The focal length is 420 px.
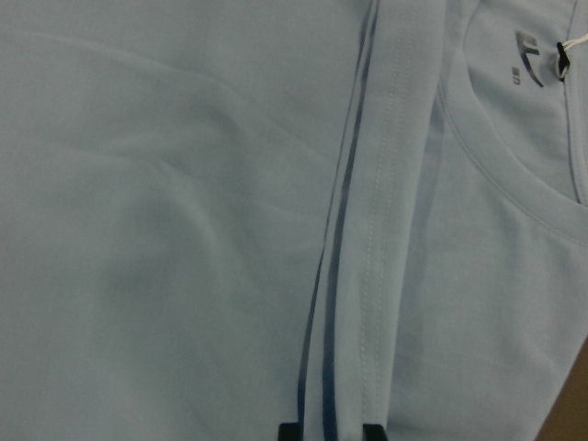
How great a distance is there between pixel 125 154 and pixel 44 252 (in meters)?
0.056

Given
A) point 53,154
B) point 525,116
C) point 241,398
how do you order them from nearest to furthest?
point 241,398
point 53,154
point 525,116

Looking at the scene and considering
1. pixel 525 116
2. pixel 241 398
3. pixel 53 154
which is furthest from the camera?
pixel 525 116

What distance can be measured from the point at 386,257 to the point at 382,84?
90 millimetres

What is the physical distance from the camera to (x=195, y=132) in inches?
8.17

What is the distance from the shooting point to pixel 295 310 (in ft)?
0.621

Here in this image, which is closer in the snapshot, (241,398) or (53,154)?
(241,398)

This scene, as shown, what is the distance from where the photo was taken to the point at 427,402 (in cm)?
18.3

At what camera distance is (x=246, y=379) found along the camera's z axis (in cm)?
18.1

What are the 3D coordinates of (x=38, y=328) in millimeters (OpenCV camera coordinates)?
(-109, 47, 180)

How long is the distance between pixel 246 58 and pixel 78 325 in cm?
15.0

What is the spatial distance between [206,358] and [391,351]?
79 mm

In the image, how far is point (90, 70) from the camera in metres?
0.212

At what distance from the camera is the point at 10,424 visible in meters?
0.171

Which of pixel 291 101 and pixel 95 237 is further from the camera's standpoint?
pixel 291 101

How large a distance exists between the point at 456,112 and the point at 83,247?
19.1cm

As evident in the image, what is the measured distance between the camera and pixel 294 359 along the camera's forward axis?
184mm

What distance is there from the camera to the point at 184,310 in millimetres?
187

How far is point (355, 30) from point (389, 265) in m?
0.127

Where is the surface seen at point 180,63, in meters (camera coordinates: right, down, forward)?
(-0.058, -0.079, 0.216)

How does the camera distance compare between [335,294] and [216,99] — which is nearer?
[335,294]

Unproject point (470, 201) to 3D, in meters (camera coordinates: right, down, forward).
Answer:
(0.085, -0.008, 0.207)

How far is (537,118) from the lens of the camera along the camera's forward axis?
0.724 feet
